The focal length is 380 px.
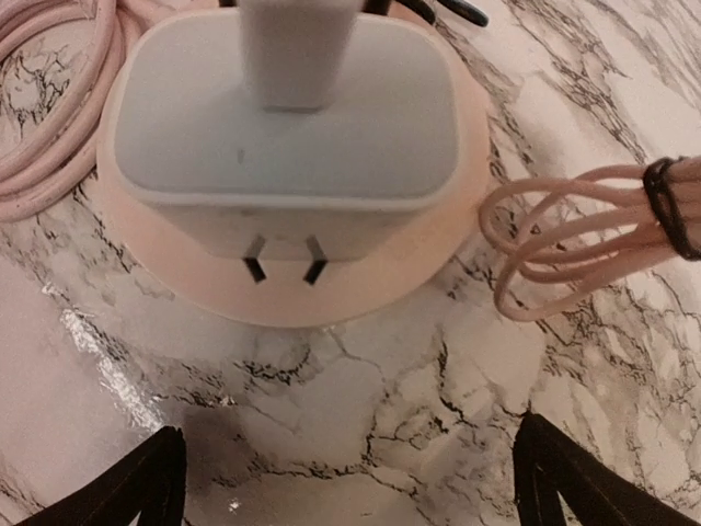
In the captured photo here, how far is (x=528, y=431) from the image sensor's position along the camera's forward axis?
0.286ft

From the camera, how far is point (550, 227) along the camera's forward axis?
0.399 feet

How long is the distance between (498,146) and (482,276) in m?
0.048

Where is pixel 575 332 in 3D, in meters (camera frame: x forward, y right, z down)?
(0.118, 0.085, 0.026)

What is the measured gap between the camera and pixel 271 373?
0.338 feet

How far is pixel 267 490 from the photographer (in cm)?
9.8

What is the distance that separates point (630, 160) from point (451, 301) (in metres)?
0.116

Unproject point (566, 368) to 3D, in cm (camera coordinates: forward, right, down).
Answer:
(11.5, 8.1, 3.9)

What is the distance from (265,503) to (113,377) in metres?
0.060

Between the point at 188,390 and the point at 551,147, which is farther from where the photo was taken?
the point at 551,147

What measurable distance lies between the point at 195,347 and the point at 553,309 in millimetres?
117

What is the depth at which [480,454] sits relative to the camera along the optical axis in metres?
0.107

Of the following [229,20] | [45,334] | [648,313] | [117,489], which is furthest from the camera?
[648,313]

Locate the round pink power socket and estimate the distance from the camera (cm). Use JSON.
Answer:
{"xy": [444, 236], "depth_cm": 8.4}

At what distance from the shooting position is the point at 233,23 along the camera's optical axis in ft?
0.129

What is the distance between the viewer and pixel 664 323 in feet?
0.411

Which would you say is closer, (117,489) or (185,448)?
(117,489)

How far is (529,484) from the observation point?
0.082 m

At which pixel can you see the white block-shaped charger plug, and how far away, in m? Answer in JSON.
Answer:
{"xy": [285, 121], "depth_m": 0.039}
